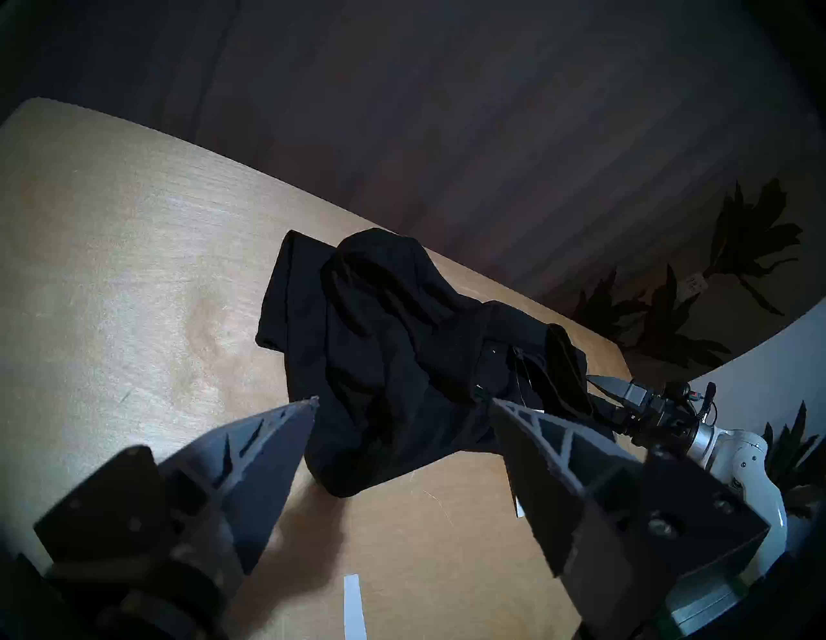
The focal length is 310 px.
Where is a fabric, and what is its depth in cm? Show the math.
Location: (371, 314)
Edge pixels: (385, 231), (451, 452)
Size in pixels = √((451 - 385)² + (452 - 231)²) = 231 px
Real size ≈ 20.3 cm
Depth = focal length × real size / size in pixels = 310 × 20.3 / 231 = 27.2 cm
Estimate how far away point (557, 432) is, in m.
0.088
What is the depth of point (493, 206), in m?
1.044
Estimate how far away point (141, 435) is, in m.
0.146
